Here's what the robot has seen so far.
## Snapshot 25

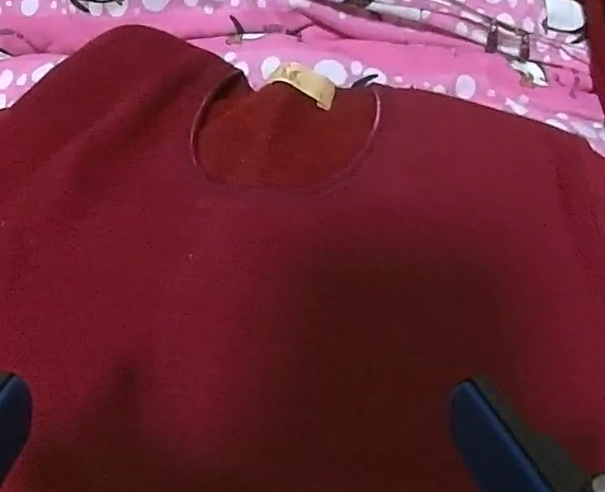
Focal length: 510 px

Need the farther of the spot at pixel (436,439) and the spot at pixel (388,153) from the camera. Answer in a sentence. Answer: The spot at pixel (388,153) sits farther back.
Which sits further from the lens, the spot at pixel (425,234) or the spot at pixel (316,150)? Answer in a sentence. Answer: The more distant is the spot at pixel (316,150).
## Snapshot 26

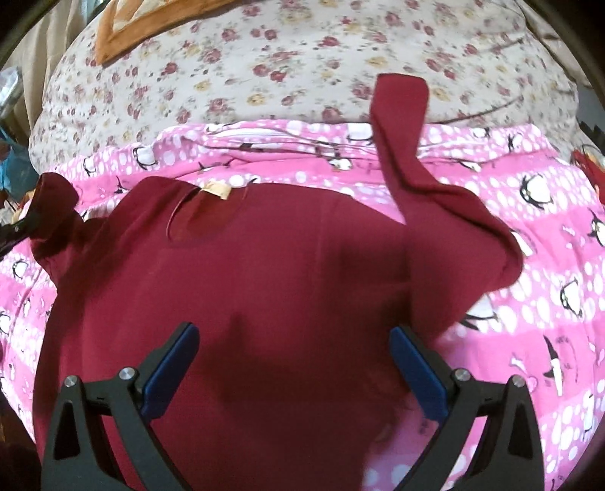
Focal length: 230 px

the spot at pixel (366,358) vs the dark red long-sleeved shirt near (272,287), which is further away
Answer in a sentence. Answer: My answer is the dark red long-sleeved shirt near (272,287).
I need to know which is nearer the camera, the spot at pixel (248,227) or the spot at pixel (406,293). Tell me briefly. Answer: Closer: the spot at pixel (406,293)
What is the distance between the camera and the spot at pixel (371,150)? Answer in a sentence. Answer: The spot at pixel (371,150) sits about 25.3 cm away.
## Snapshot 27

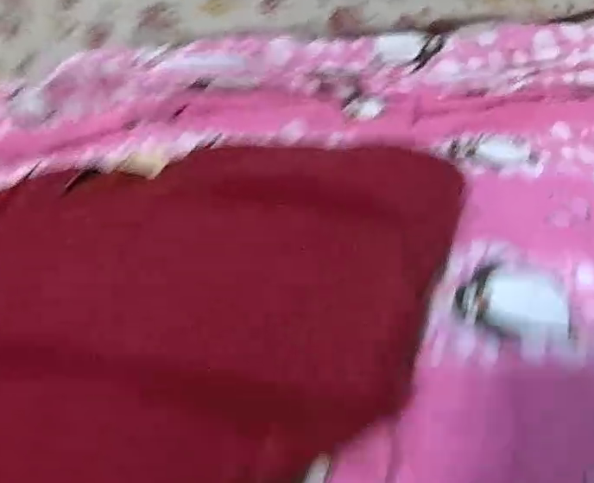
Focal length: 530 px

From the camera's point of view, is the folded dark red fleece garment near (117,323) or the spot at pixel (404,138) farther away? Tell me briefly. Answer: Probably the spot at pixel (404,138).
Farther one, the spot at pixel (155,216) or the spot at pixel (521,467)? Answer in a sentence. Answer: The spot at pixel (155,216) is deeper.
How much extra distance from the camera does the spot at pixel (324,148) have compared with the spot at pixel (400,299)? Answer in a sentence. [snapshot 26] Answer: The spot at pixel (324,148) sits 12.6 cm further back.
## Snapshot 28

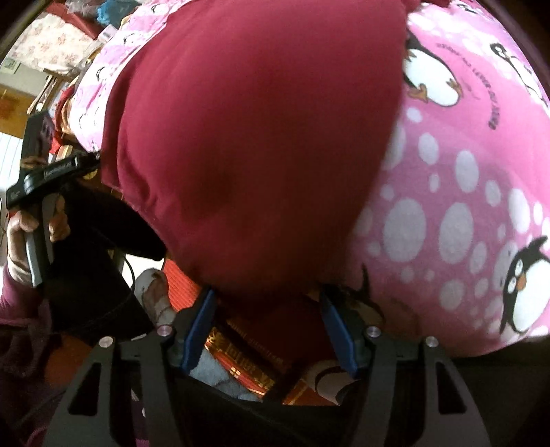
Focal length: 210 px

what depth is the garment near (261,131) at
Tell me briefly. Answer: Looks like 8.7 cm.
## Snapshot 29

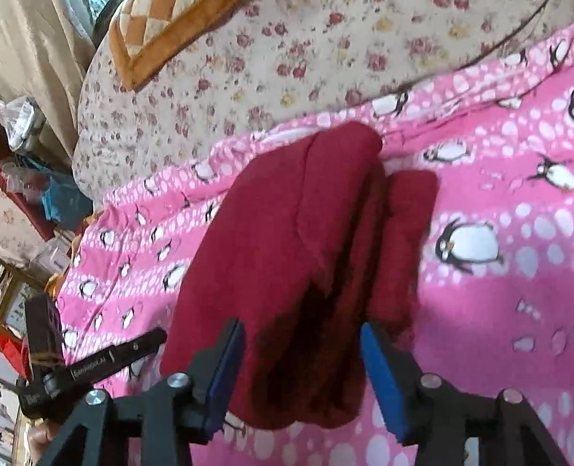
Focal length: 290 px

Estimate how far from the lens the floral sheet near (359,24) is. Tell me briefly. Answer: Somewhere near 31.4 cm.
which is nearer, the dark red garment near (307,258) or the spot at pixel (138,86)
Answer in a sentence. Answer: That's the dark red garment near (307,258).
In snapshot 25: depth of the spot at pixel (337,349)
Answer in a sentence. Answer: The spot at pixel (337,349) sits about 16.6 cm away.
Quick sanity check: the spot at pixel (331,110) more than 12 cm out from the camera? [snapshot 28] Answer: No
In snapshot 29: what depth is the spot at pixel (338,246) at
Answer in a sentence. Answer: The camera is 17.7 cm from the spot at pixel (338,246).
